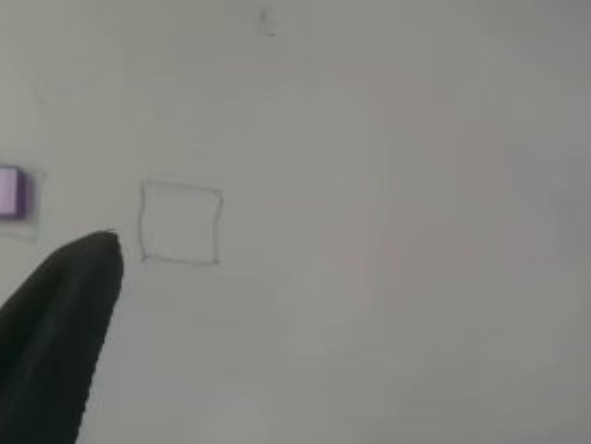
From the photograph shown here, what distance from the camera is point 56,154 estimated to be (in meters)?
0.44

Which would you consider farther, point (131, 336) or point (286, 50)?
point (286, 50)

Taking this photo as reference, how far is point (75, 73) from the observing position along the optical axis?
0.45 meters

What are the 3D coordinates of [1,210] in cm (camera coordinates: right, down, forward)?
(-17.4, -0.6, 41.9)

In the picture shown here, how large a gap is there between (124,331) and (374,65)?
234 millimetres

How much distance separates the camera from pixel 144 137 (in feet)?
1.46

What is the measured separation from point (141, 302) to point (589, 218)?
0.30 m

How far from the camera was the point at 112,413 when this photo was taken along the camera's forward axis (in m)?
0.42

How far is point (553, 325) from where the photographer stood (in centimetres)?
44.4

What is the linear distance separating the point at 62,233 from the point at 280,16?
0.643 ft

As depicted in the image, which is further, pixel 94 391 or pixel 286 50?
pixel 286 50

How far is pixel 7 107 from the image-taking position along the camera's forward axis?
0.44m

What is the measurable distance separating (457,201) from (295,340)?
139 millimetres

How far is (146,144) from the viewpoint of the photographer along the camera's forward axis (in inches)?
17.53

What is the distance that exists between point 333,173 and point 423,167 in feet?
0.19

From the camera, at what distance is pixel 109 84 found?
1.473 ft

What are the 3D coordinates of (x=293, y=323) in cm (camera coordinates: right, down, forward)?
(-0.1, 6.4, 43.5)

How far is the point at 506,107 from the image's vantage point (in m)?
0.47

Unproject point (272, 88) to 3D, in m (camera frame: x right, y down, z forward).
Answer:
(-0.015, -0.084, 0.456)

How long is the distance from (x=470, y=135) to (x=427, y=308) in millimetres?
118

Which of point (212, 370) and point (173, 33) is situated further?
point (173, 33)
